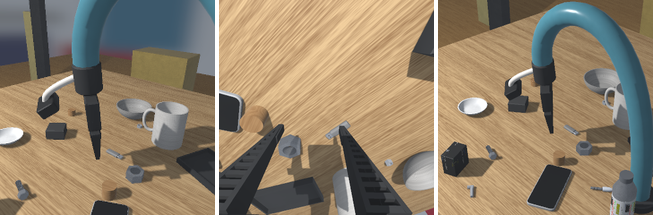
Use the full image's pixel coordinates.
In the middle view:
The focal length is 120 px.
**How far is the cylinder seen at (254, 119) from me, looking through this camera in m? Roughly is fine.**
about 0.16 meters

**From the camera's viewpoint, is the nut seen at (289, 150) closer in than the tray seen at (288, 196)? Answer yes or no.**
yes

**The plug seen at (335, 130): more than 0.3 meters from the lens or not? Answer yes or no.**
no

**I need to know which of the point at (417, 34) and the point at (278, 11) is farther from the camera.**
the point at (417, 34)

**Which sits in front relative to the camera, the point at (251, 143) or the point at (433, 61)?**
the point at (433, 61)

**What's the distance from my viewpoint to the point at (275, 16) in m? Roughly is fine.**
about 0.13 meters

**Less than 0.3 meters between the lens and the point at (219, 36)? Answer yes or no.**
yes

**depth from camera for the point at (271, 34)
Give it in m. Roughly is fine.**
about 0.14 meters

